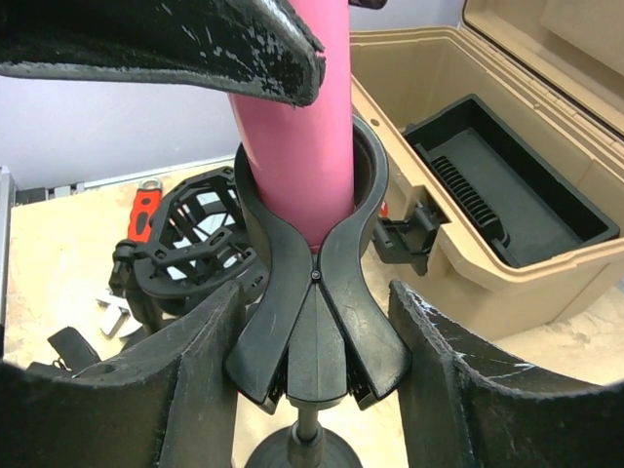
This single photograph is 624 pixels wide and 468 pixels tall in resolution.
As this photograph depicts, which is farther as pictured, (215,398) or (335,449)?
(335,449)

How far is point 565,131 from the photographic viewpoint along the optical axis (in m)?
0.48

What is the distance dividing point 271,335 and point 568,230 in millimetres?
480

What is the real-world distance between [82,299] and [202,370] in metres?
0.46

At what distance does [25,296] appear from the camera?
1.573 feet

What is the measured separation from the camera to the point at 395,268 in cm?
53.2

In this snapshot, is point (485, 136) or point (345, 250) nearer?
point (345, 250)

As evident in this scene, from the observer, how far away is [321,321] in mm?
113

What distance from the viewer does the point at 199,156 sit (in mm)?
704

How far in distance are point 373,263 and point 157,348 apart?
1.522ft

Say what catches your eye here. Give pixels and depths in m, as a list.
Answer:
- pink shaft (301, 146): 0.114 m

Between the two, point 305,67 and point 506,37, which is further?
point 506,37

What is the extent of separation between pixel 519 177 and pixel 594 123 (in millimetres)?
103

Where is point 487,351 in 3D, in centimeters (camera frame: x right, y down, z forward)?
(3.7, 2.5, 8.7)

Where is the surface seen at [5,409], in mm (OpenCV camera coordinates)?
(-28, 16, 38)

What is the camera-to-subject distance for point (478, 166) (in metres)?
0.57

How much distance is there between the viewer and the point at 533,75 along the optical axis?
20.95 inches

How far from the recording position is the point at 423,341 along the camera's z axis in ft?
0.32
